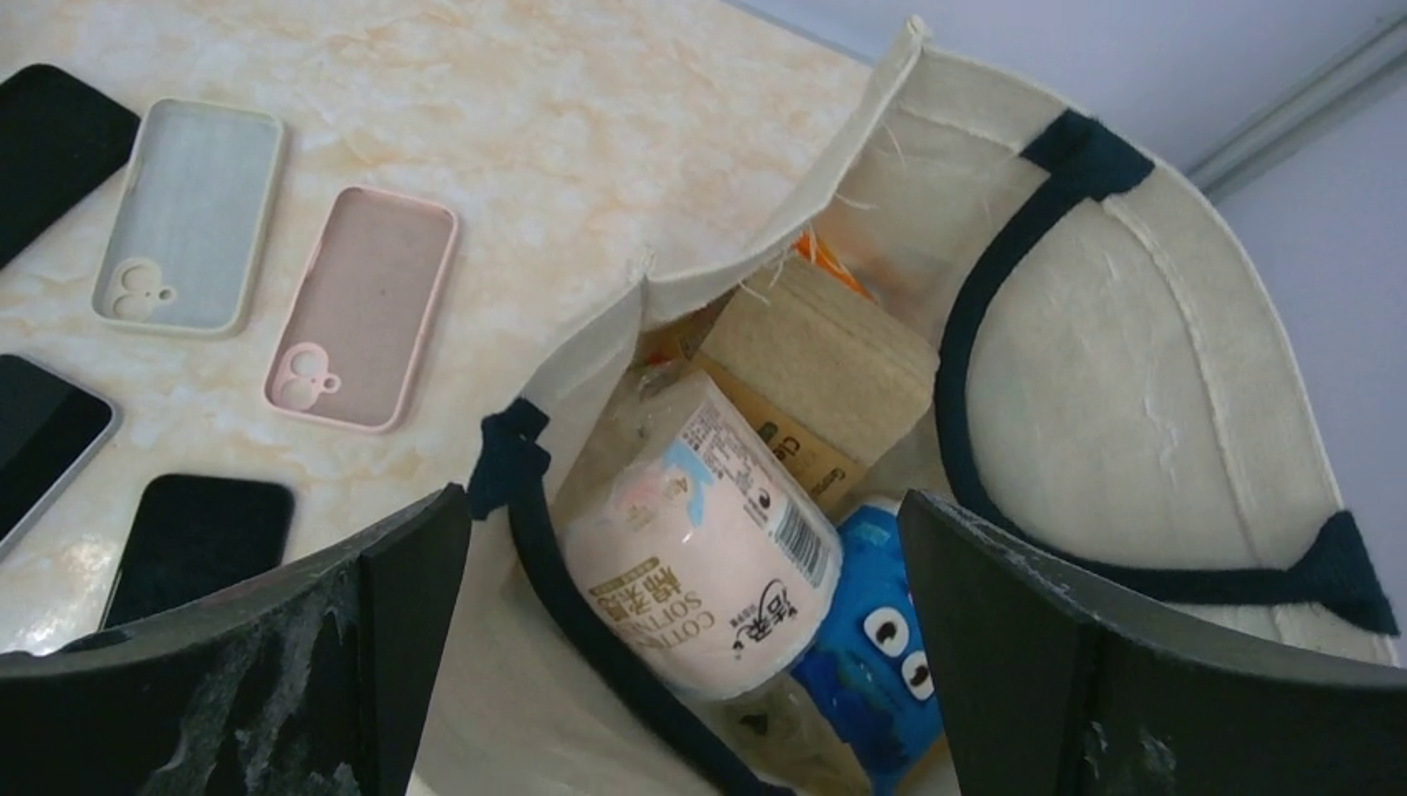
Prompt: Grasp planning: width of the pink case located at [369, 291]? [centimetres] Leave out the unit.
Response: 7.8

